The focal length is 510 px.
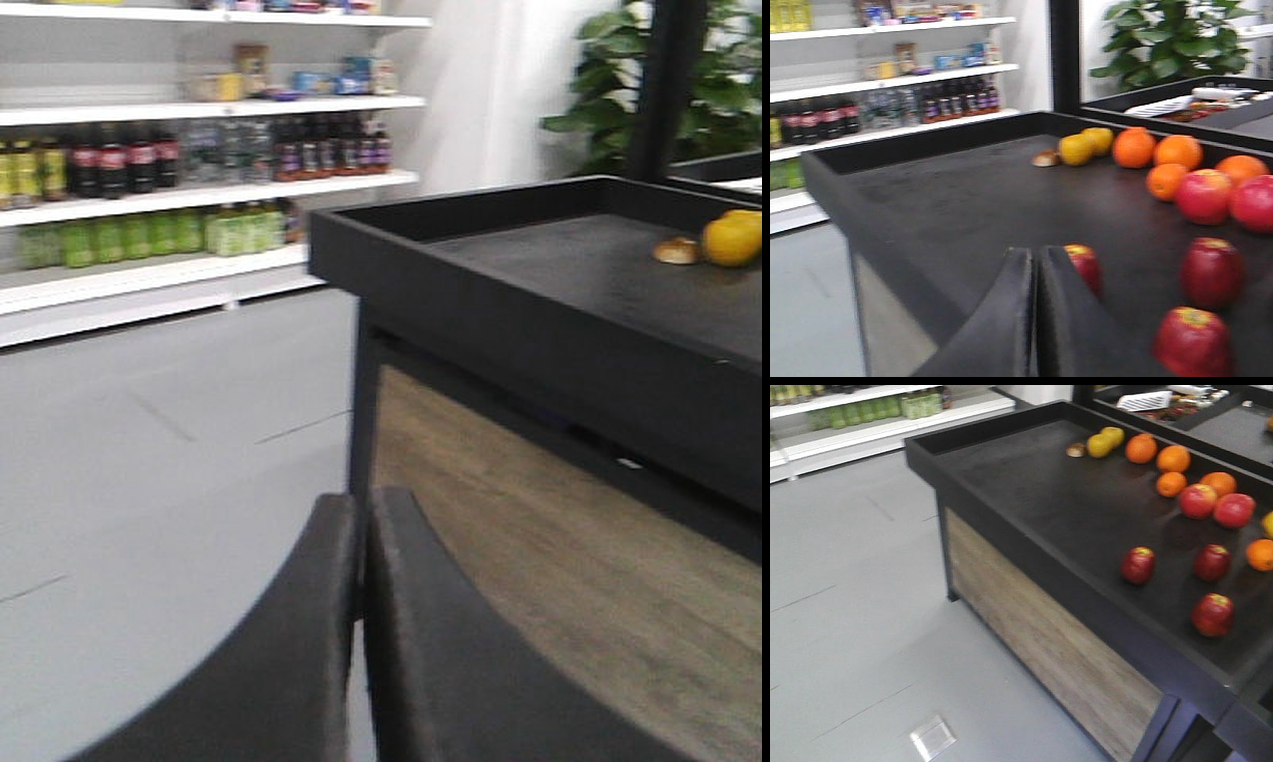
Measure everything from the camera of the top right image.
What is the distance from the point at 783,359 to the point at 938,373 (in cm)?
188.2

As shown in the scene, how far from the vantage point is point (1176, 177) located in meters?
0.941

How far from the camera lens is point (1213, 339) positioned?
1.504 feet

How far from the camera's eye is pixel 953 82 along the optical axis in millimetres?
3221

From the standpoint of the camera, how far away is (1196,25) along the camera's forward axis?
9.059 feet

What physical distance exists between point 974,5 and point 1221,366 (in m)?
2.952

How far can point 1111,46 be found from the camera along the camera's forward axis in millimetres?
2999

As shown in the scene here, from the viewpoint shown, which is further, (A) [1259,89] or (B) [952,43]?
(B) [952,43]

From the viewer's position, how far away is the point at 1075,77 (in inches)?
59.56

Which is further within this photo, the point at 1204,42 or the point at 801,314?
the point at 1204,42

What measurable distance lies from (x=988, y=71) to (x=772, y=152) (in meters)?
1.295

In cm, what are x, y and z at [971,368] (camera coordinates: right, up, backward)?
(-0.7, -2.4, -7.2)

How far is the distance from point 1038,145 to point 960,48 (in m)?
2.127

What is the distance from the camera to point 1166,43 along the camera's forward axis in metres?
2.766

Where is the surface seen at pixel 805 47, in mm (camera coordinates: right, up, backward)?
(-1198, 789, -2856)

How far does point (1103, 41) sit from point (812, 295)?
2155mm

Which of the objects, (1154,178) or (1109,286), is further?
(1154,178)

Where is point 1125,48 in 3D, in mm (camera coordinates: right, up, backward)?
(626, 852, -3057)

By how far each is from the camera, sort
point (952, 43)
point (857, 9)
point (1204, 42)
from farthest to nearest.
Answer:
1. point (952, 43)
2. point (857, 9)
3. point (1204, 42)

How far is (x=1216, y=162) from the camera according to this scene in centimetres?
107.1

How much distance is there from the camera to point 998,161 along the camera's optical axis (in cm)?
131.6

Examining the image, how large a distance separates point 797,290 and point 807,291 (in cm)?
5.0

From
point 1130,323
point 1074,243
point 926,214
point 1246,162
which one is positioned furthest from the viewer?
point 926,214
